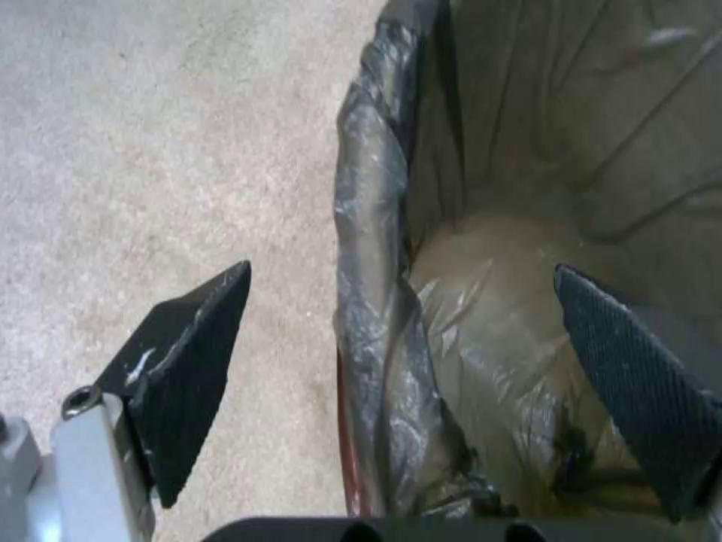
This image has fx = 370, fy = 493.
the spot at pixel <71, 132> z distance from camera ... 386 mm
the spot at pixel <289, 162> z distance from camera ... 406 mm
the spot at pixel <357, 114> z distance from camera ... 116 mm
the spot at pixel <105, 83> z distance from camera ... 410 mm
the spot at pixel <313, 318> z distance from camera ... 354 mm
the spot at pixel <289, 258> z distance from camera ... 369 mm
